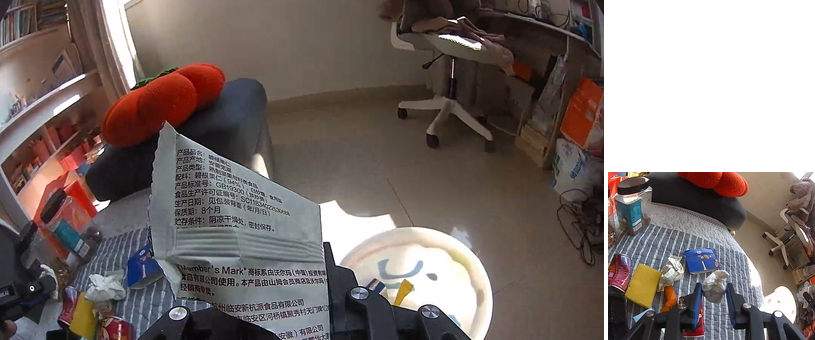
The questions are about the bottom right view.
How far into the scene is the yellow sponge at pixel column 643, row 283, counting from the camera?
1. 0.18m
2. 0.13m
1
Give me the range from the camera to the blue snack box at pixel column 701, row 263.
1. 0.44m
2. 0.29m
3. 0.68m
4. 0.19m
2
How far off is the orange peel at pixel column 670, row 297 from whoever took this picture?
1. 0.11m
2. 0.20m
2
Nearer to camera: the crumpled white tissue ball at pixel column 715, row 286, or the orange cushion at pixel column 713, row 177?
1. the orange cushion
2. the crumpled white tissue ball
2
depth check: the point at column 683, row 246 beyond the point at column 658, row 264?
1. Yes
2. No
1
Is the point at column 653, row 289 nearer the camera than the grey striped quilt at pixel column 663, row 242, or is it the reverse?
1. the point at column 653, row 289
2. the grey striped quilt at pixel column 663, row 242
1
